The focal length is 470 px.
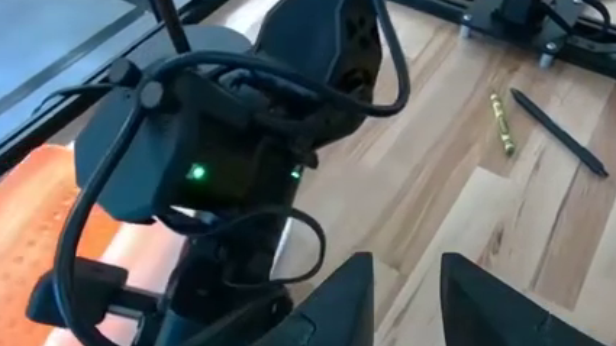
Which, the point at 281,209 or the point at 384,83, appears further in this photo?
the point at 384,83

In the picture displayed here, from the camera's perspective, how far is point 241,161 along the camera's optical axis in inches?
9.55

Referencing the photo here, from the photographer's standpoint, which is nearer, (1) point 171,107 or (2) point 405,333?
(1) point 171,107

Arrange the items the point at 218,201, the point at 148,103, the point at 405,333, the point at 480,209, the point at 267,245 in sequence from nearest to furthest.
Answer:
the point at 148,103 → the point at 218,201 → the point at 267,245 → the point at 405,333 → the point at 480,209

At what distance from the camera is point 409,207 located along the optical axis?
1.451 feet

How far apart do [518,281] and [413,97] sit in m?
0.241

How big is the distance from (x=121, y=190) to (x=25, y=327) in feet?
0.845

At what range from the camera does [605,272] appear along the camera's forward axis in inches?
14.83

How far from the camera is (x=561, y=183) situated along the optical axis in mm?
438

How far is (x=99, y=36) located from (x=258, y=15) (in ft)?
5.635

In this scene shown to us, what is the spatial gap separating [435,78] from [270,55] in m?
0.317

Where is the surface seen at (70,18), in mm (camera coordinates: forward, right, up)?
(2234, -1031, 677)

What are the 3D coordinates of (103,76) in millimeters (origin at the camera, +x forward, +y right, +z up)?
(577, -231, 110)

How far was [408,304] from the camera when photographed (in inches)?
15.08

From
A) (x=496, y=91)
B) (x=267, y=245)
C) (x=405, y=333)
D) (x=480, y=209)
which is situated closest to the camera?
(x=267, y=245)

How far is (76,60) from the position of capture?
2.043 m

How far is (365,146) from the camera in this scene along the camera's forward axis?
0.494 meters

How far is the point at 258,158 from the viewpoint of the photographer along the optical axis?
0.824 ft

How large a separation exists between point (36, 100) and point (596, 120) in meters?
1.961

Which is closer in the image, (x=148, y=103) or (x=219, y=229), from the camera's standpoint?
(x=148, y=103)

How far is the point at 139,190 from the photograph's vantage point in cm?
21.9

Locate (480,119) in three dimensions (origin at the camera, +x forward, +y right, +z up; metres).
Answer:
(0.500, 0.190, 0.059)

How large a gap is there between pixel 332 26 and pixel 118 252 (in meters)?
0.296
